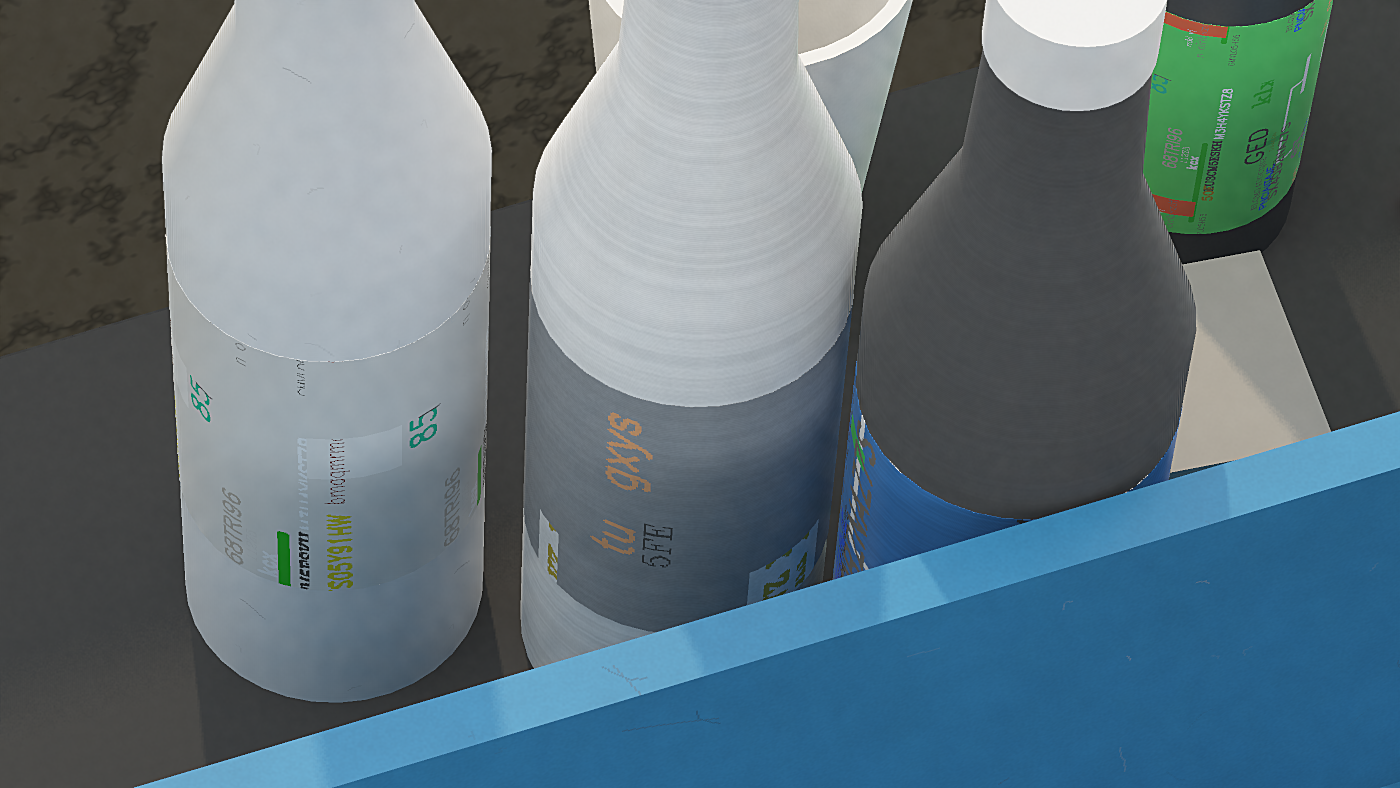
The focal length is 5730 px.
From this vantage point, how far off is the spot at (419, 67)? Maybe 101.3 centimeters.
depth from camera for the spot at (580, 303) I'd estimate 103.1 centimeters.
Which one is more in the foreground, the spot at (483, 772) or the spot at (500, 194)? The spot at (483, 772).
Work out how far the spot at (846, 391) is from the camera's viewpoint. Close to 118.8 centimeters.
